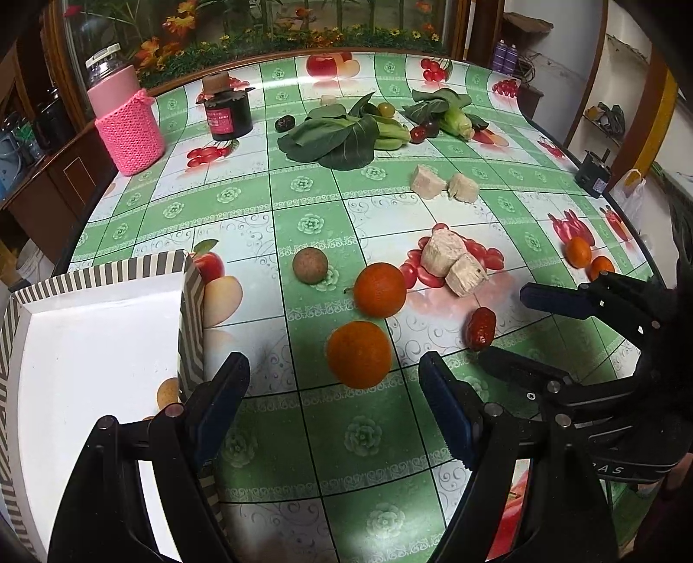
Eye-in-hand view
Is the spot at 456,345 more distant from the camera than 8 inches?
[a] Yes
[b] No
b
Can you tell me whether the striped box seen at 190,312 or the spot at 192,158 is closer to the camera?
[a] the striped box seen at 190,312
[b] the spot at 192,158
a
Between the spot at 162,387 and the spot at 421,75, which is at greater depth?
[a] the spot at 421,75
[b] the spot at 162,387
a
Work out how far the spot at 278,471 is from the camera's viewpoint.
[a] 8.9 inches
[b] 2.1 inches
[c] 4.3 inches
c
Give the depth of the spot at 324,359 relative to the camera.
[a] 2.7 inches
[b] 5.7 inches
b
Depth estimate for the spot at 480,401, please.
[a] 3.0 inches
[b] 1.7 inches
a
